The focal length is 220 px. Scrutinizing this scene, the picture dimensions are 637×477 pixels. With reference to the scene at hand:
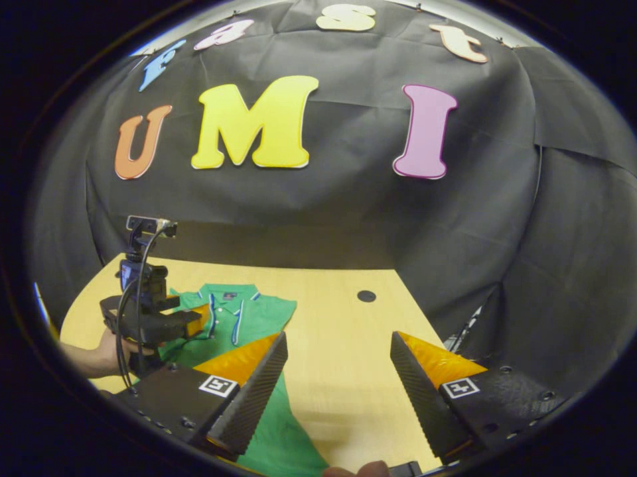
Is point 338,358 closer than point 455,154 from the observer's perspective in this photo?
Yes

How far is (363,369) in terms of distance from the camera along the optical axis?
0.33 m

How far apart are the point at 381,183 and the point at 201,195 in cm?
49.4

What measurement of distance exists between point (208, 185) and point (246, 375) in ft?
1.86

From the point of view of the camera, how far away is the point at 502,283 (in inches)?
20.62

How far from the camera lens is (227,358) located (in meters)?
0.10

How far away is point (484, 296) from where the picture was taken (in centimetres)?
57.4

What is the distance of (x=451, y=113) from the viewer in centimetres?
39.3

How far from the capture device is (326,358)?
35.4 cm

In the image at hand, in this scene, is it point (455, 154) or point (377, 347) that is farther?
point (455, 154)

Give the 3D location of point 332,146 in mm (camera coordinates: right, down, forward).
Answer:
(28, -256, 472)

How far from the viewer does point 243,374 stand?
84 mm

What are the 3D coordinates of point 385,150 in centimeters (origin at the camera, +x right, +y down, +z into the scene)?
(15.8, -24.8, 46.4)

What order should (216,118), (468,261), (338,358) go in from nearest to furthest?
(338,358), (216,118), (468,261)

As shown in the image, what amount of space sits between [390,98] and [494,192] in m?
0.44

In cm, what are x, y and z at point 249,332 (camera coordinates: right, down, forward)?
(-15.4, 22.6, 39.6)

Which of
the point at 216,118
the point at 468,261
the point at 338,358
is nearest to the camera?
the point at 338,358

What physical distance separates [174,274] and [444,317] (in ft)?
3.17

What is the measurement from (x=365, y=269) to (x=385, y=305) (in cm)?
18.8

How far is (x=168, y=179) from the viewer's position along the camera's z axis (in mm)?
506

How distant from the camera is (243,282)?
0.58 meters

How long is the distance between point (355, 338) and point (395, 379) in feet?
0.46

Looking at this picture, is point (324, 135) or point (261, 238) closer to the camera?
point (324, 135)
